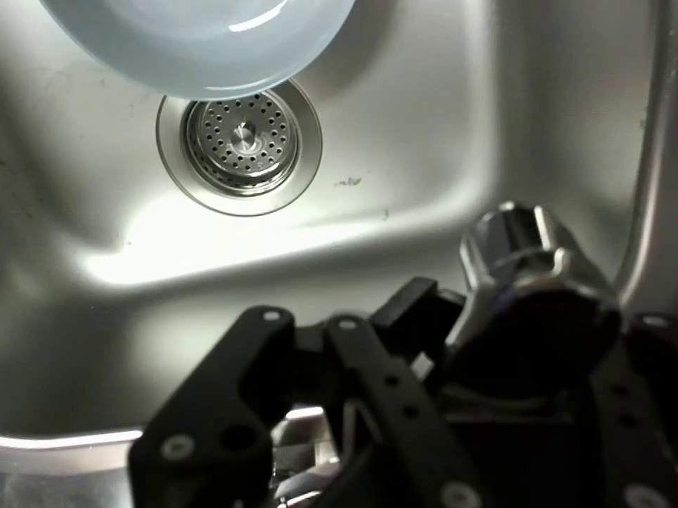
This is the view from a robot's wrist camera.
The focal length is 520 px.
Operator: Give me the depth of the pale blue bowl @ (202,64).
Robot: 34.1cm
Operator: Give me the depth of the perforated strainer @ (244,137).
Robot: 39.3cm
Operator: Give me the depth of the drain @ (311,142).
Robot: 39.7cm
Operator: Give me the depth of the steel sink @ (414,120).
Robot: 39.1cm
